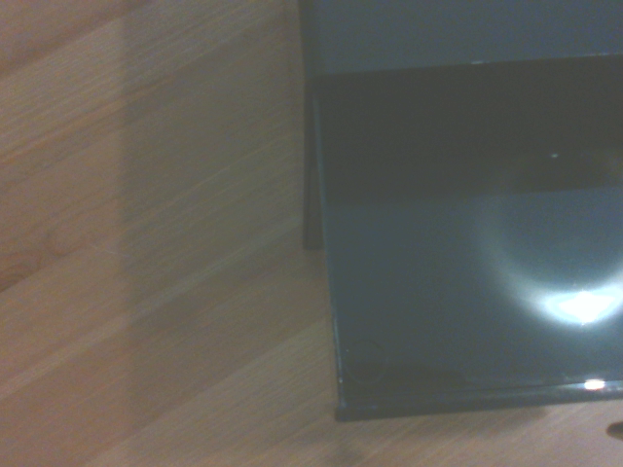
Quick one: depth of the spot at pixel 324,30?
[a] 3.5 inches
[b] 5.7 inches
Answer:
[b]
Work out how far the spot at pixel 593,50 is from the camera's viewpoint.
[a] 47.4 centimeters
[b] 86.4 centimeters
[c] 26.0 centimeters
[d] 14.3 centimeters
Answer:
[d]
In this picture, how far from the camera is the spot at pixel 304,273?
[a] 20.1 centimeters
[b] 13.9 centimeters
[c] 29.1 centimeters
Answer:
[c]
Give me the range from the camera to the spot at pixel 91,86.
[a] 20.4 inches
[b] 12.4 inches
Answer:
[b]
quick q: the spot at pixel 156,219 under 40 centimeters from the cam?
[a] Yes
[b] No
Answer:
[a]
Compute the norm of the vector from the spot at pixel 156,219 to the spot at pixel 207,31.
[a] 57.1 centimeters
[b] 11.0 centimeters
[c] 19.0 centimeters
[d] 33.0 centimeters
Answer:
[b]
